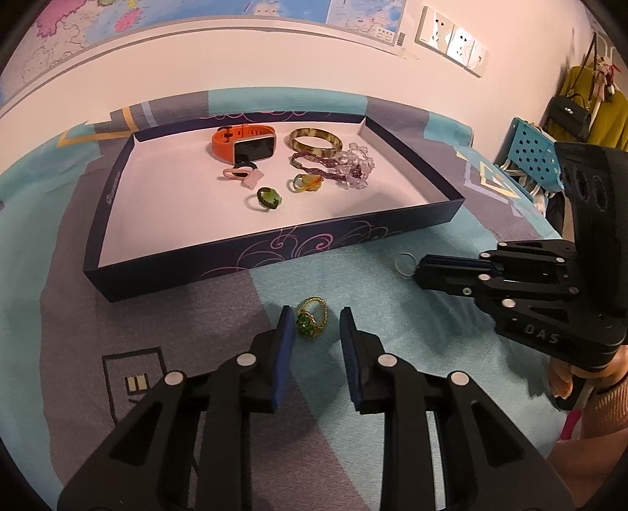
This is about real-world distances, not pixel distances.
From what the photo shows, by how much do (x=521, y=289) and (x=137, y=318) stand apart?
21.4cm

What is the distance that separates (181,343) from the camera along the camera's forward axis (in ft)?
0.35

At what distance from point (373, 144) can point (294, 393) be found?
0.30 m

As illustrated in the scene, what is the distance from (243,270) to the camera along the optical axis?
0.466 ft

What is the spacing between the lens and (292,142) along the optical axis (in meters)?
0.24

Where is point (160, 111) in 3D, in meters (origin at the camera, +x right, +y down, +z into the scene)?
(-0.201, -0.185, 0.224)

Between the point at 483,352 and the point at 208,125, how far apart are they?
32.9cm

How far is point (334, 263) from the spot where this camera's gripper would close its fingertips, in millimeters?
42

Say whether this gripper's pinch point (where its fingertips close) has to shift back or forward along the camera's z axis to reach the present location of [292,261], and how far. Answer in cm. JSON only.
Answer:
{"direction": "forward", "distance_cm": 2.4}

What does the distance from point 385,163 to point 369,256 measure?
0.509ft

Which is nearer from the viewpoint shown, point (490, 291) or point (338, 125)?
point (490, 291)

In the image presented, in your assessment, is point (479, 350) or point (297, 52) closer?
point (479, 350)

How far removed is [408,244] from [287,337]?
12.9 cm

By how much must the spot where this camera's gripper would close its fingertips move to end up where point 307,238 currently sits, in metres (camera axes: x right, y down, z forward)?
(-0.005, -0.044, 0.010)

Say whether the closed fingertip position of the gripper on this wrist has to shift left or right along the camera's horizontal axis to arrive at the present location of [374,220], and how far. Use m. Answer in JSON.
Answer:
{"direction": "right", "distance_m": 0.039}

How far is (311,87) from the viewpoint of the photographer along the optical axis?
0.31 metres

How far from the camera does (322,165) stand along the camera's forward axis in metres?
0.23

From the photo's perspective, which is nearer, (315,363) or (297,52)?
(315,363)

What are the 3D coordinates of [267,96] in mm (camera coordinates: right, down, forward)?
(-67, -220, 281)

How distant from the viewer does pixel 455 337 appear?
137 millimetres

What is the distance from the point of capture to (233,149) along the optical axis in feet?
0.63

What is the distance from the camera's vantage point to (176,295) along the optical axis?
12.1cm

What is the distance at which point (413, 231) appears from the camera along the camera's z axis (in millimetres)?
196

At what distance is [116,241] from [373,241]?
0.628ft

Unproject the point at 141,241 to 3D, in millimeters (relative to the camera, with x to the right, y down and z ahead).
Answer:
(-120, -9, 135)

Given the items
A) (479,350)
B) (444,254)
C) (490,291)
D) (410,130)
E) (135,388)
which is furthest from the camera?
(410,130)

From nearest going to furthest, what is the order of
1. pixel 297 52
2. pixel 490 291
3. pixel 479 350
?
1. pixel 490 291
2. pixel 479 350
3. pixel 297 52
